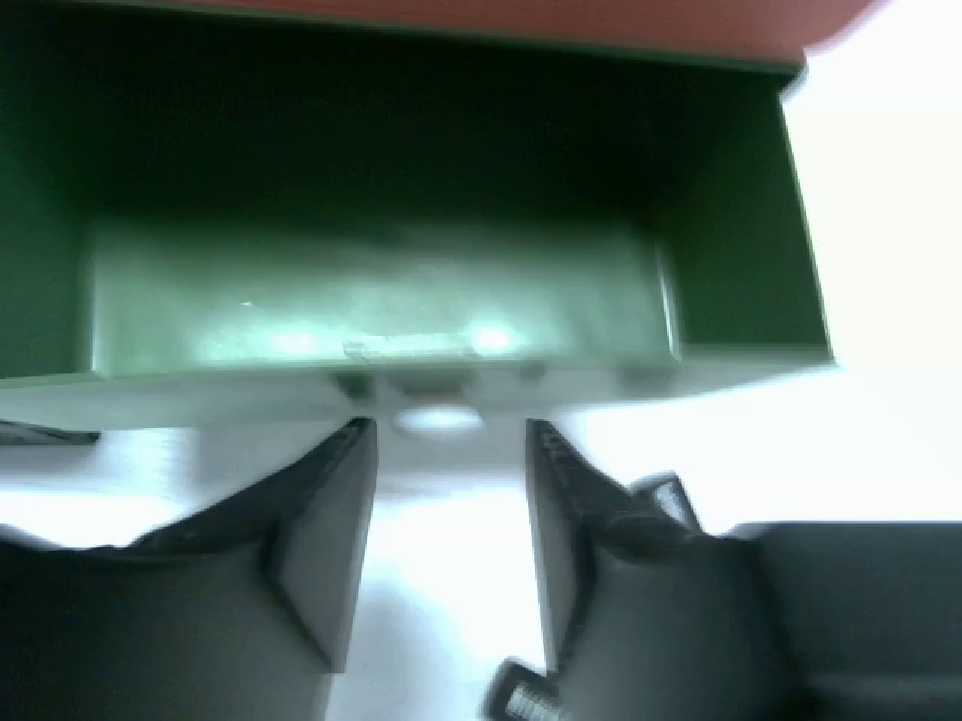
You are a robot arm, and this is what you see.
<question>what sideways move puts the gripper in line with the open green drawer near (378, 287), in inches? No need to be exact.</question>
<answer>1 left</answer>
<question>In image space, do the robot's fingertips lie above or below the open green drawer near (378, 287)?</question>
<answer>below</answer>
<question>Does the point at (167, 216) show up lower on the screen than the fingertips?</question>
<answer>no</answer>
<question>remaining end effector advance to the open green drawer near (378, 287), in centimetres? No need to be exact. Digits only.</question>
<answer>6</answer>
